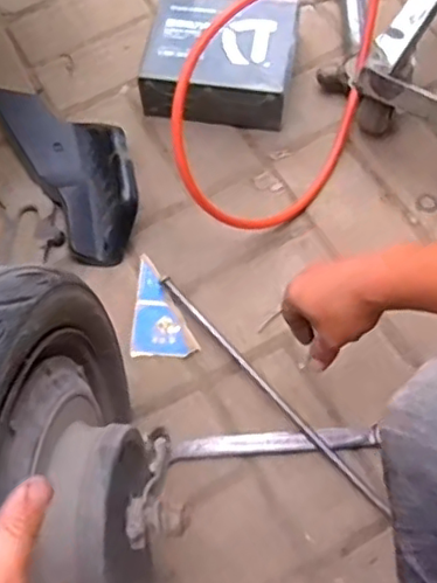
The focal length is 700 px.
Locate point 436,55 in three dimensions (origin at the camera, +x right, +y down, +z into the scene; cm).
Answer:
(28.1, -30.5, 89.7)

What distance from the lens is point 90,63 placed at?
90.3 cm

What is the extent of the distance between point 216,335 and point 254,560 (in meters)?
0.21

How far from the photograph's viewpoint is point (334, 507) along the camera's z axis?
692mm

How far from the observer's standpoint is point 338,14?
91.7 cm

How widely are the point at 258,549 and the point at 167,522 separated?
0.21 meters

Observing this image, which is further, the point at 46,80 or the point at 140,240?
the point at 46,80

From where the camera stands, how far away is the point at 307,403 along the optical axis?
72.3 centimetres

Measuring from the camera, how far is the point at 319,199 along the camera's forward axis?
818mm

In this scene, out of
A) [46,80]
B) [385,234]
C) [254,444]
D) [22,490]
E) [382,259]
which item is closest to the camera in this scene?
[22,490]

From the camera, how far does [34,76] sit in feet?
2.93

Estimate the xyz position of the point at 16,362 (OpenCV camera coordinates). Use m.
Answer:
(-0.125, 0.044, 0.430)

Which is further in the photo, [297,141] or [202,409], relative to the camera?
[297,141]

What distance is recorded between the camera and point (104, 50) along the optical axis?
909mm

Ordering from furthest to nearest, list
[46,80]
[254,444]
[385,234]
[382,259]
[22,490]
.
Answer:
[46,80] > [385,234] > [254,444] > [382,259] > [22,490]

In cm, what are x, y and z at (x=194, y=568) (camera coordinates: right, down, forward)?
(-2.3, 25.3, 66.8)

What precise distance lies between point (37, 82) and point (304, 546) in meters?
0.64

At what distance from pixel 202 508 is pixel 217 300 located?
0.21 metres

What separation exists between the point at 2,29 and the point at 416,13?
0.55 metres

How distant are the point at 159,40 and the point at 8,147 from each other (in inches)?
9.10

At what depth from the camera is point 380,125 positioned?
811 millimetres

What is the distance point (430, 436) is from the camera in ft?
1.29

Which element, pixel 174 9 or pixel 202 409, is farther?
pixel 174 9
